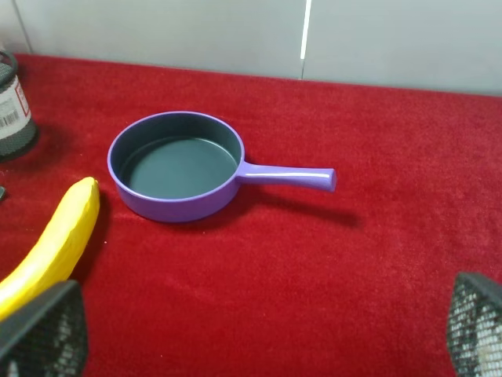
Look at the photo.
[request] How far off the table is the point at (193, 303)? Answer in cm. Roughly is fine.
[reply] Relative to the table, the height of the point at (193, 303) is 0 centimetres.
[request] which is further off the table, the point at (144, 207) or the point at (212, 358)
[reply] Of the point at (144, 207) and the point at (212, 358), the point at (144, 207) is higher.
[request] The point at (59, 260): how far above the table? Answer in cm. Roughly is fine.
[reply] Relative to the table, the height of the point at (59, 260) is 3 centimetres.
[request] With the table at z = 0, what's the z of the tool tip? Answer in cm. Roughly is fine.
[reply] To bring its tips level with the table, the hand must descend 27 centimetres.
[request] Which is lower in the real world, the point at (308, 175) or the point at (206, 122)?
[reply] The one that's lower is the point at (206, 122).
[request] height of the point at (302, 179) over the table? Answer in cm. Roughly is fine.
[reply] Measured up from the table, the point at (302, 179) is at 5 centimetres.
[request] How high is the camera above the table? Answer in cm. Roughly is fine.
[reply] The lens's height over the table is 38 centimetres.
